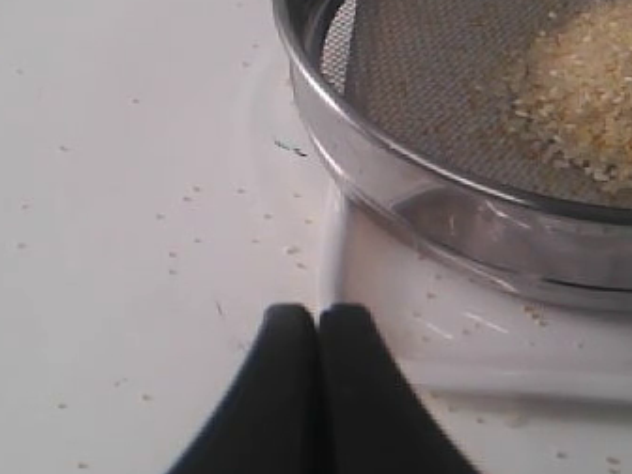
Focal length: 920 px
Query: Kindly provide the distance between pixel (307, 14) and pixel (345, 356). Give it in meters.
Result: They're about 0.236 meters apart.
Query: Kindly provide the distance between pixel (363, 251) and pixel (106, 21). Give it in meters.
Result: They're about 0.171 meters apart.
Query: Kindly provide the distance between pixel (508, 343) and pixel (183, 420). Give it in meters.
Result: They're about 0.094 meters apart.
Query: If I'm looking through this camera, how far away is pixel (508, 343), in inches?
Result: Depth: 10.6 inches.
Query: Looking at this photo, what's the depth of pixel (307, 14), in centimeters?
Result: Depth: 31.9 centimeters.
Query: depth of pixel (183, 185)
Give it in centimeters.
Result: Depth: 32.3 centimeters.
